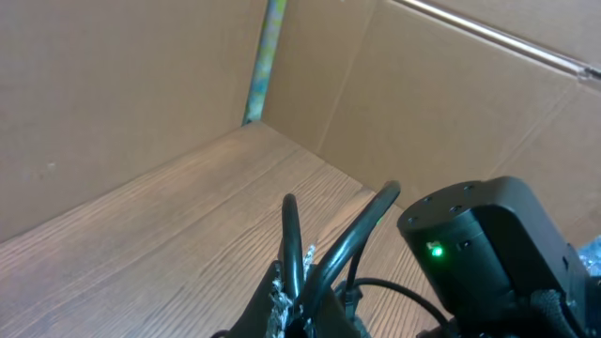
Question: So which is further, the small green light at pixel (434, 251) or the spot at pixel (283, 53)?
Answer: spot at pixel (283, 53)

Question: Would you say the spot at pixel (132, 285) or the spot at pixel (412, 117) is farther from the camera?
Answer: spot at pixel (412, 117)

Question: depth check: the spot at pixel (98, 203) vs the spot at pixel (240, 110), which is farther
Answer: spot at pixel (240, 110)

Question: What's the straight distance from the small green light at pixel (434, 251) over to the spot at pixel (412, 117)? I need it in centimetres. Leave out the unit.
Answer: 57.2

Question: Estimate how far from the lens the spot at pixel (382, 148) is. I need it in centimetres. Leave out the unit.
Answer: 75.2

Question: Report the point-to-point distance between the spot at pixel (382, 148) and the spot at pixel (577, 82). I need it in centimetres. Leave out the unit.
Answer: 37.2

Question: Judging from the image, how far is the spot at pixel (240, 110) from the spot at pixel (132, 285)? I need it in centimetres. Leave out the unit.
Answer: 51.1

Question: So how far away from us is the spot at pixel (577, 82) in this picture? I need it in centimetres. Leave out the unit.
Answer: 50.2

